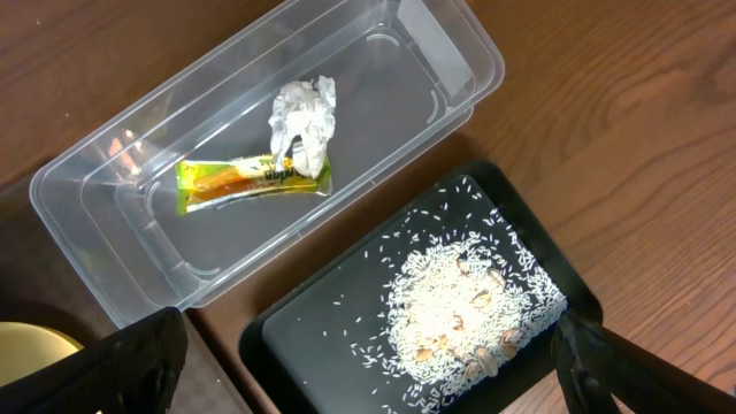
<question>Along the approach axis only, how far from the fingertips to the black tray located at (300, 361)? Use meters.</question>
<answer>0.183 meters</answer>
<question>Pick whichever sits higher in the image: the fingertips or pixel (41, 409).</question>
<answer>the fingertips</answer>
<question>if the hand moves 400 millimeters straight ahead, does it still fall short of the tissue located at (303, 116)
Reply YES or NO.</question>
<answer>NO</answer>
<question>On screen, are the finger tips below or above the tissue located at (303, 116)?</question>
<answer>below</answer>
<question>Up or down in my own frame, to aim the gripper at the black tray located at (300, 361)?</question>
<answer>down</answer>
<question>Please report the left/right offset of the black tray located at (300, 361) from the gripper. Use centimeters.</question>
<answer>6.1 centimeters to the left</answer>
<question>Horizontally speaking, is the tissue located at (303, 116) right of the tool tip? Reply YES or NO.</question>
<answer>NO</answer>
